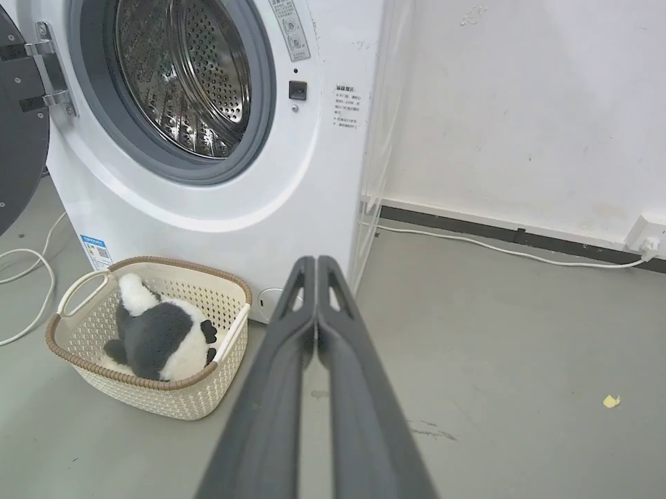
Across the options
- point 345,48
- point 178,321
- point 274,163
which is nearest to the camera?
point 345,48

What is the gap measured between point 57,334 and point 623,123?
1201 millimetres

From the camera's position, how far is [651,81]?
73.3cm

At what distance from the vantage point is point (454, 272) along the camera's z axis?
3.016 feet

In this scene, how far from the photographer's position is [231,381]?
583 millimetres

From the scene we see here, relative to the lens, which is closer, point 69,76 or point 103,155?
point 69,76

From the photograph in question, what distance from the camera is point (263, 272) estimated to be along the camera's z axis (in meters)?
0.601

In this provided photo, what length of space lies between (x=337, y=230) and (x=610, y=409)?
1.978ft

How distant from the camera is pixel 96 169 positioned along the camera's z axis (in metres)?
0.582

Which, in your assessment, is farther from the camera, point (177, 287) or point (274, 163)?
point (177, 287)

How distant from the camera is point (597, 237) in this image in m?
0.953

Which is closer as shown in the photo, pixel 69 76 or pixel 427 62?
pixel 69 76

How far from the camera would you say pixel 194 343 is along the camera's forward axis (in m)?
0.559

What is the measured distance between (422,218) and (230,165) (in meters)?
0.694

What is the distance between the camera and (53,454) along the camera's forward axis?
491mm

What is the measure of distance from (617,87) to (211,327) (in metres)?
0.977

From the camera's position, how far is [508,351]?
0.728 meters

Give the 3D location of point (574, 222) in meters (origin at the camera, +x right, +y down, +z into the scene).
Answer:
(0.645, -0.074, 0.950)

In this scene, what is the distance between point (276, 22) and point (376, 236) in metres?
0.710

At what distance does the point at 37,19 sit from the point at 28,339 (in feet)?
1.962

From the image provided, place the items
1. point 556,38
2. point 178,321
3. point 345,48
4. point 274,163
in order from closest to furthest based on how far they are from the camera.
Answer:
point 345,48 < point 274,163 < point 178,321 < point 556,38

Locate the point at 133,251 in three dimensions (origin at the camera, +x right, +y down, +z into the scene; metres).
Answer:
(-0.412, 0.003, 0.676)

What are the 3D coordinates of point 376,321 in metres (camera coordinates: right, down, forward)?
(0.094, 0.158, 0.768)
